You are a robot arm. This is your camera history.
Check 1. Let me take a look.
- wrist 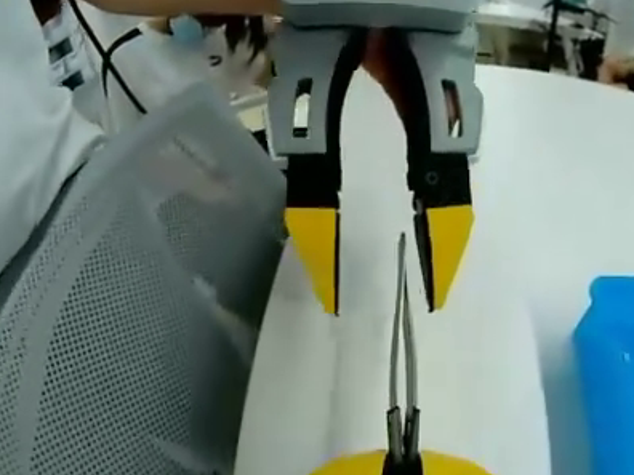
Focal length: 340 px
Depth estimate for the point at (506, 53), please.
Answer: 210.4 cm
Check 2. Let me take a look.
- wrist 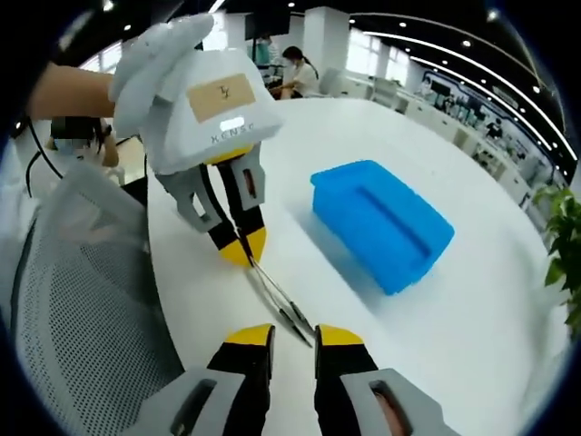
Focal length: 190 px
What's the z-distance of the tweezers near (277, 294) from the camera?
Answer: 18.6 cm
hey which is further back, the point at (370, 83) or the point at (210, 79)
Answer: the point at (370, 83)
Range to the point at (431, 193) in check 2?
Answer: 31.4 cm
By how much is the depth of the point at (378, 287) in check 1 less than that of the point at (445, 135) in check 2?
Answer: 135.5 cm
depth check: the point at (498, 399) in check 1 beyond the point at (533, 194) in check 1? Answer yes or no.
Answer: no
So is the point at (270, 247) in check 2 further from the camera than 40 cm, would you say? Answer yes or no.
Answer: no
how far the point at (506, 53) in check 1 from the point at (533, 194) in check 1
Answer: 262.6 cm
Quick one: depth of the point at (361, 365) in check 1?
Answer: 20.2 cm
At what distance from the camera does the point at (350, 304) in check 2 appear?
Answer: 18.1 cm
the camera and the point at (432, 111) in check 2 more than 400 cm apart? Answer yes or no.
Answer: no
